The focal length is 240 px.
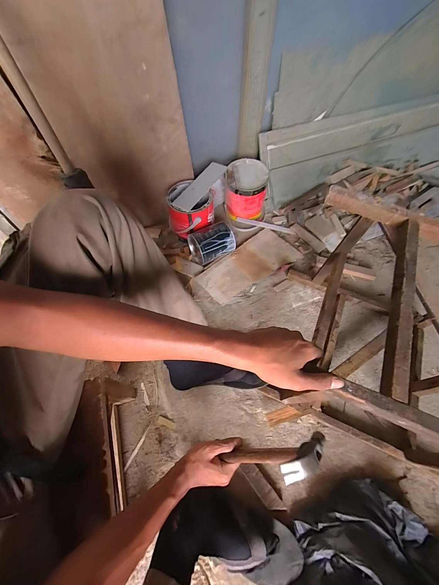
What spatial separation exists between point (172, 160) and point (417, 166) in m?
1.030

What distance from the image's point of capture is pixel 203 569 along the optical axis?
51.1cm

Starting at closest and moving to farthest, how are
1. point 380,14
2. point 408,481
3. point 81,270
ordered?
point 81,270, point 408,481, point 380,14

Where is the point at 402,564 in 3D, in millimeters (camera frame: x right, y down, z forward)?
(335, 499, 446)

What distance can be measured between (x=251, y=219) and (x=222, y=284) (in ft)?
1.038

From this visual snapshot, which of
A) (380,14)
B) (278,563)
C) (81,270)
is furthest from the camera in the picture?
(380,14)

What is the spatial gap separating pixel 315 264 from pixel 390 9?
791 millimetres

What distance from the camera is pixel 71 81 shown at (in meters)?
0.578

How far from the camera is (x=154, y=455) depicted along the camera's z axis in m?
0.612

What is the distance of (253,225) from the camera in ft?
2.996

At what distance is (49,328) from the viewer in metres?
0.255

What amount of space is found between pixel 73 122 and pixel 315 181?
0.810 m

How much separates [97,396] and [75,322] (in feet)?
0.959

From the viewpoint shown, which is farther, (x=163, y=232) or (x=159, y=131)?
(x=163, y=232)

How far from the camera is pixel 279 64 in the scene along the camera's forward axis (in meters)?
0.746

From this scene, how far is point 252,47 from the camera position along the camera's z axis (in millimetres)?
661

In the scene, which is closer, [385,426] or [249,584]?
[249,584]

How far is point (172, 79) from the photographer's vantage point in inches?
25.35

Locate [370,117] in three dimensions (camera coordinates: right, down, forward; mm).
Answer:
(576, -665, 926)

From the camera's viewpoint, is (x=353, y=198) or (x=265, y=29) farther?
(x=265, y=29)

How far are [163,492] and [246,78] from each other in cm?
106.5

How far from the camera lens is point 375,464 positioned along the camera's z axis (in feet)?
1.862

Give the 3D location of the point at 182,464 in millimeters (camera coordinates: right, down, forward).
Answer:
(-66, 306, 432)
